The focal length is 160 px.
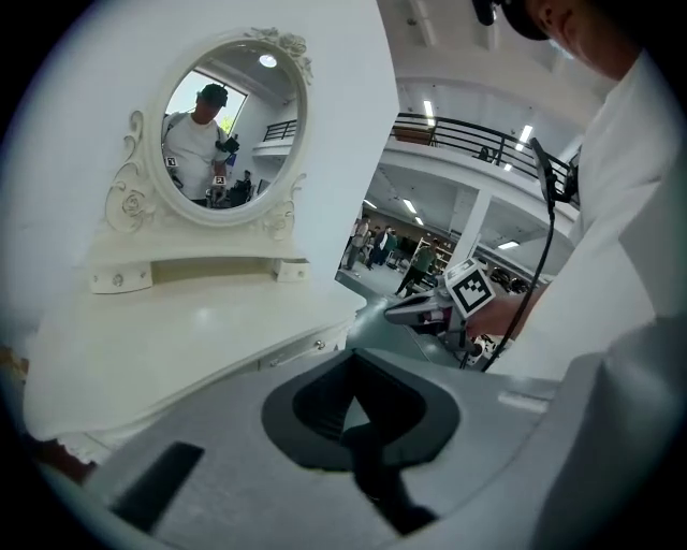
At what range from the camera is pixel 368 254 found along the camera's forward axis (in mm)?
5384

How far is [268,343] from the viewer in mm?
348

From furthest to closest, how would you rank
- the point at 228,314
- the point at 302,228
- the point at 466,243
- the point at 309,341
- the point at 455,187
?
the point at 455,187
the point at 466,243
the point at 302,228
the point at 309,341
the point at 228,314

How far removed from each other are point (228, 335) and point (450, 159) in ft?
11.66

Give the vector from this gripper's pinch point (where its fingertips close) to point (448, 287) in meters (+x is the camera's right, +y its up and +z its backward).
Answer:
(0.142, 0.033, -0.108)

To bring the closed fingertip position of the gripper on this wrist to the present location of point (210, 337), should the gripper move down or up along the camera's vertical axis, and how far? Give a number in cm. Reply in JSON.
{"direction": "down", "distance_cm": 8.7}

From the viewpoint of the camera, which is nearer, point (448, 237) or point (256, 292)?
point (256, 292)

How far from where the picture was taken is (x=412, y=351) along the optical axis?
1888 millimetres

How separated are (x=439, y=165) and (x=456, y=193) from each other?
915mm

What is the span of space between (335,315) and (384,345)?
1536 mm

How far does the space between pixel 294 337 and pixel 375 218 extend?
565.8cm

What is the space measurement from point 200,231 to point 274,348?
467 millimetres

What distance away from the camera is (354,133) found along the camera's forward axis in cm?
78.4

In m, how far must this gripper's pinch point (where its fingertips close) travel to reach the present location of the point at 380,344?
1.93

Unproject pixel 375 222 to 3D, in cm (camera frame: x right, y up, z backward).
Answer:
(99.3, 180.5, -555.1)

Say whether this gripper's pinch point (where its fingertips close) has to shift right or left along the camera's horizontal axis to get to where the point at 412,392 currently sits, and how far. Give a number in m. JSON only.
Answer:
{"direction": "right", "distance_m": 0.021}

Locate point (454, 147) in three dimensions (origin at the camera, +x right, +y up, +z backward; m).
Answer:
(2.173, 2.556, -2.429)

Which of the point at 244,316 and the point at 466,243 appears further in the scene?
the point at 466,243

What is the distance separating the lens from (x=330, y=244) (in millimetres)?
1143

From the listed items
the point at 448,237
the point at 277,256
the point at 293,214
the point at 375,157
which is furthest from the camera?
the point at 448,237

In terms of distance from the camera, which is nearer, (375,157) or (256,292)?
(256,292)

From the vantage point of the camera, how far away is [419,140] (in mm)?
2600

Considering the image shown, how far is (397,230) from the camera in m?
5.65

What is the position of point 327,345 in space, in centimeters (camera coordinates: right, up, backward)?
(-7.6, -28.3, -60.7)

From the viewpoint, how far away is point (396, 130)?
9.029 feet

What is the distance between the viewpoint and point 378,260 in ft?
18.16

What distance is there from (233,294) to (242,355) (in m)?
0.22
